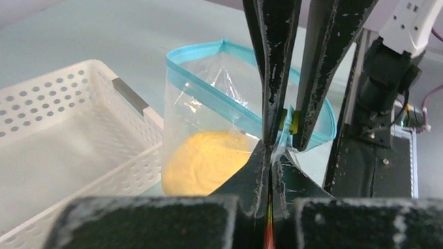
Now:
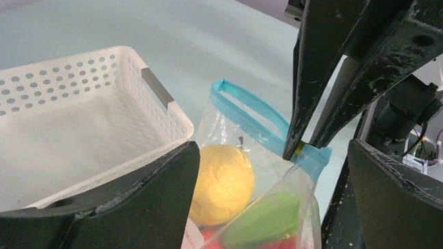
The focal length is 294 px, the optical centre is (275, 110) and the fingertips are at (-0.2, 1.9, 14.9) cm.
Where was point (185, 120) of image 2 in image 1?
[162, 123]
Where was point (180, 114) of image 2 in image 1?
[157, 119]
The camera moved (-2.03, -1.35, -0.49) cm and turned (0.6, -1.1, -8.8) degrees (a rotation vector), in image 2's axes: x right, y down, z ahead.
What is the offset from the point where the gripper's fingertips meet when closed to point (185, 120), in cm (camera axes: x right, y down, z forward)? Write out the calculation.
Same point in image 1: (162, 123)
Lens distortion: small
With the camera's turn undone = (162, 123) rotated by (-0.6, 1.1, 8.8) degrees = (168, 109)
Disparity in x = 168 - 185 = -17 px
Pixels from centre = 168 - 275 = -107 px
Depth = (focal length · move right - pixels from centre · move ahead) / disparity = (294 · (-2.03) - (-107) · (-0.49)) / (-17) = (-596.82 - 52.43) / (-17) = -649.25 / (-17) = 38.2 cm
Right of the camera = (x - centre x) · depth / focal length = (185 - 275) · 38.2 / 294 = -11.7 cm
Down from the camera = (y - centre y) · depth / focal length = (120 - 110) · 38.2 / 294 = 1.3 cm
Offset = (right, down, depth) - fingertips = (-11.7, 1.3, 38.2) - (-0.2, 1.9, 14.9) = (-11.5, -0.6, 23.3) cm
If I closed now, would that point be between the fingertips? no
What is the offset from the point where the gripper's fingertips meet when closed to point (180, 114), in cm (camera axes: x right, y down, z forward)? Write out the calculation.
Same point in image 1: (157, 119)
Lens distortion: small
With the camera's turn undone = (157, 119) rotated by (-0.6, 1.1, 8.8) degrees = (163, 104)
Disparity in x = 163 - 180 = -17 px
Pixels from centre = 163 - 275 = -112 px
Depth = (focal length · move right - pixels from centre · move ahead) / disparity = (294 · (-2.03) - (-112) · (-0.49)) / (-17) = (-596.82 - 54.88) / (-17) = -651.7 / (-17) = 38.3 cm
Right of the camera = (x - centre x) · depth / focal length = (180 - 275) · 38.3 / 294 = -12.4 cm
Down from the camera = (y - centre y) · depth / focal length = (114 - 110) · 38.3 / 294 = 0.5 cm
Offset = (right, down, depth) - fingertips = (-12.4, 0.5, 38.3) - (-0.2, 1.9, 14.9) = (-12.2, -1.4, 23.4) cm
If I closed now, would that point be between the fingertips? no
